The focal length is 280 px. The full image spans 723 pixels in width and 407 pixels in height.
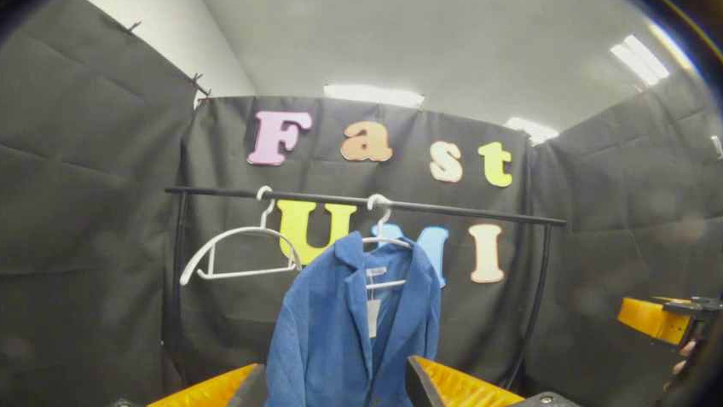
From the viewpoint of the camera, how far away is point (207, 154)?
47.51 inches

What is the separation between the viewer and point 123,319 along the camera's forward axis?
0.665 metres

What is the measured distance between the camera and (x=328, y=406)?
0.428 m

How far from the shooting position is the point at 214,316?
0.994 metres

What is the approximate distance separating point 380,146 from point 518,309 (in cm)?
124.6

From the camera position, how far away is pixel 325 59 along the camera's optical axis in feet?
8.718

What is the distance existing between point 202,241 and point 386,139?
42.16 inches

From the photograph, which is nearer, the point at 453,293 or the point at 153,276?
the point at 153,276

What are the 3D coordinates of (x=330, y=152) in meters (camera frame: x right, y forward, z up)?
(-0.150, 1.328, 0.291)

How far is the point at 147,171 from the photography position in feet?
3.092

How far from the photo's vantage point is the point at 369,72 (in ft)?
9.328

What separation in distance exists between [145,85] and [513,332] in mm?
2411

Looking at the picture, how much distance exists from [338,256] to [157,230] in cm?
101.7

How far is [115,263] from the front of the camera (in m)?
0.707

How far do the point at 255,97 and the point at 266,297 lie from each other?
1.192 meters

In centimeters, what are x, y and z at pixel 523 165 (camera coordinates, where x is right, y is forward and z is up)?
(95.1, 138.9, 26.9)

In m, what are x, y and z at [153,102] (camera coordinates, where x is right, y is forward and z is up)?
(-0.989, 0.958, 0.600)

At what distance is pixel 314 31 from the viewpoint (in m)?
2.204

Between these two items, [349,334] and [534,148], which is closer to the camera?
[349,334]

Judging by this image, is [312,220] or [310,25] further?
[310,25]

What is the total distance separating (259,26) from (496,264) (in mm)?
3094

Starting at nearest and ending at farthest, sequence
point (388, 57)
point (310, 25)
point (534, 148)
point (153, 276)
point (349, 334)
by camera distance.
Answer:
1. point (349, 334)
2. point (153, 276)
3. point (534, 148)
4. point (310, 25)
5. point (388, 57)

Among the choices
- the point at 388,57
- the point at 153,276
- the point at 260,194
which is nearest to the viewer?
the point at 260,194
